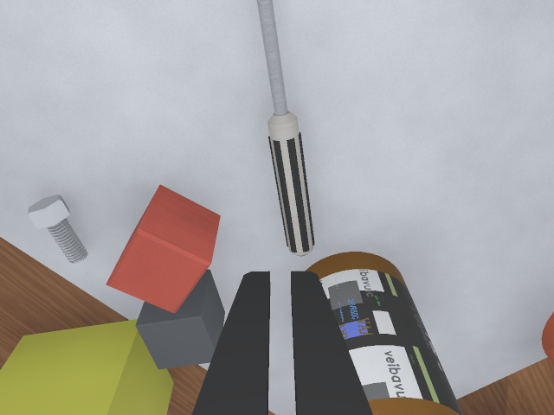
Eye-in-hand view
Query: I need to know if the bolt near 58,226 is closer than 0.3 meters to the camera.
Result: Yes
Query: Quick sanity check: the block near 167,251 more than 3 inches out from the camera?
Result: Yes
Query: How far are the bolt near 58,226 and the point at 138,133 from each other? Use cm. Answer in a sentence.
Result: The straight-line distance between the bolt near 58,226 and the point at 138,133 is 6.2 centimeters.
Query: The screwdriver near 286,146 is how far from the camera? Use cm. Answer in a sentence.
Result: Along the camera's viewing axis, the screwdriver near 286,146 is 17.2 centimeters out.
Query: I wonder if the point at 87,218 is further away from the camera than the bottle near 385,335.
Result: Yes
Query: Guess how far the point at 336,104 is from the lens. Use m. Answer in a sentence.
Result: Seen from the camera, the point at 336,104 lies at a depth of 0.176 meters.
